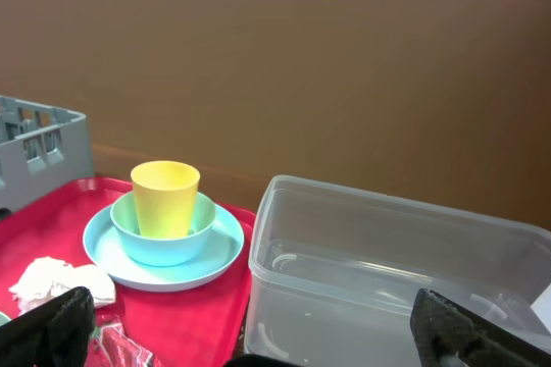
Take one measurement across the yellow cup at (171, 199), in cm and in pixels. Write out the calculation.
Real size ≈ 6.2 cm
Edge pixels: (135, 199), (194, 199)
Size in the image = 194 - 135 = 59 px
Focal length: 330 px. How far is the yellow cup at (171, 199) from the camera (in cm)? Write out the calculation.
Depth = focal length * real size / size in the image = 330 * 6.2 / 59 = 34.7 cm
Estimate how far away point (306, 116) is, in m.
0.577
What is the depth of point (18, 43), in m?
0.618
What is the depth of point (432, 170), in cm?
57.5
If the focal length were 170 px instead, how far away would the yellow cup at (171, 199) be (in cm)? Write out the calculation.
Depth = focal length * real size / size in the image = 170 * 6.2 / 59 = 17.9 cm
